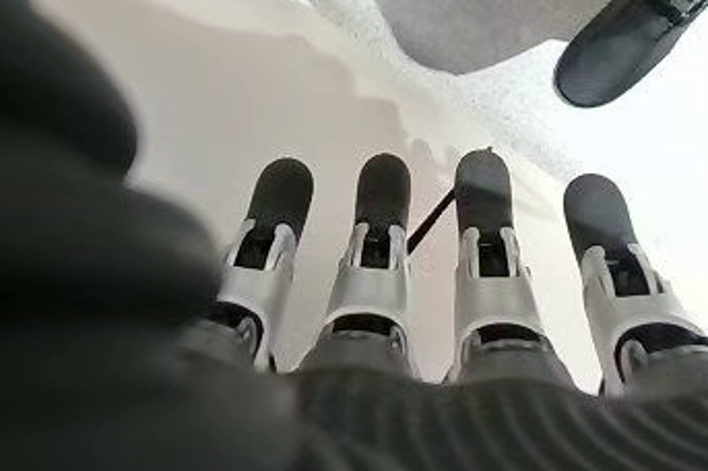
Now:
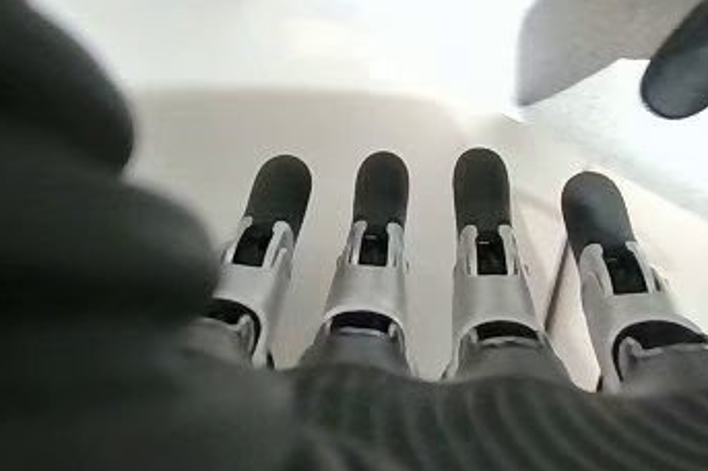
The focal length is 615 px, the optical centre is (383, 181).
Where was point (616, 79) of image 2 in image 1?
[532, 64]
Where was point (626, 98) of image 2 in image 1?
[541, 84]
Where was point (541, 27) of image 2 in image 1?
[469, 6]
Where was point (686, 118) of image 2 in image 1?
[594, 108]
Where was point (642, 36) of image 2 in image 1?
[561, 24]
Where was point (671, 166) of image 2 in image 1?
[577, 154]
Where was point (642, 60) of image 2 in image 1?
[559, 47]
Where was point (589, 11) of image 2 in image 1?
out of view
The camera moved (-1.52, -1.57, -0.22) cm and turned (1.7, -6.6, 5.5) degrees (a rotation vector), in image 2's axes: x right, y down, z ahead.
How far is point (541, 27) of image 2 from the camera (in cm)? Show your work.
Match in image 1: (469, 6)
Lens distortion: small
Corrected for the turn = (469, 6) rotated by (-1.7, 6.6, -5.5) degrees = (525, 11)
Parallax in x = 525 - 541 = -16 px
Pixels from centre = 525 - 383 = 142 px
Depth = (focal length * move right - pixels from centre * move ahead) / parallax = (615 * (-1.52) - 142 * (-0.22)) / (-16) = (-934.8 - (-31.24)) / (-16) = -903.56 / (-16) = 56.5 cm
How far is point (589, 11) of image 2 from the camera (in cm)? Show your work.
Match in image 1: out of view, so can't triangulate
Depth by eye: about 54.7 cm
